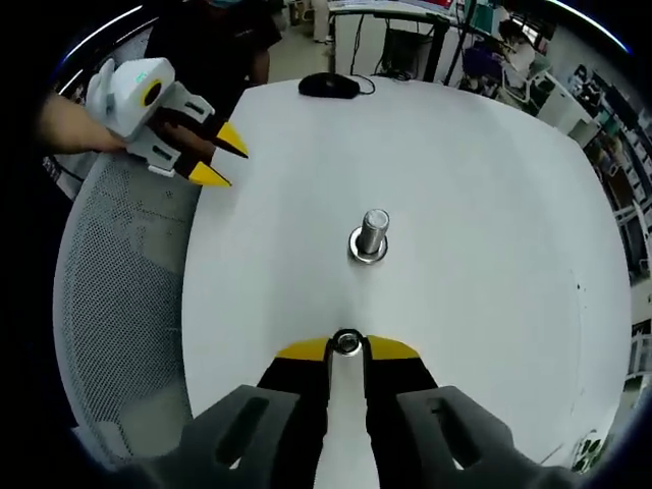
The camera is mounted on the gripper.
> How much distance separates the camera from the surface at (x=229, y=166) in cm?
~26.6 centimeters
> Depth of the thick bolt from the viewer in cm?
~16.6 centimeters
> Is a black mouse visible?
Yes
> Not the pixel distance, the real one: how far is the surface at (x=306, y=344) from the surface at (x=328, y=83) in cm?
~39.2 centimeters
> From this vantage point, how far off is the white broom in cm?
I can't answer that: there isn't a white broom in the photo.
